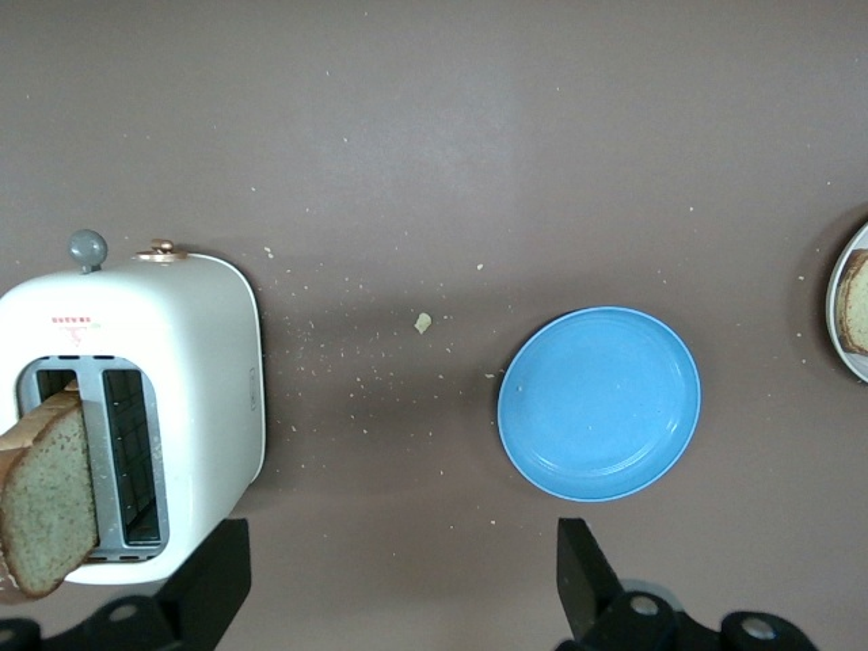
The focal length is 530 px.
Stitching this image onto the left end of a panorama, would the toaster sit nearer the stitch line than the far edge?
Answer:
no
To grab the toaster, should the operator jog the gripper to the left or right, as seen in the camera image?
Answer:
left
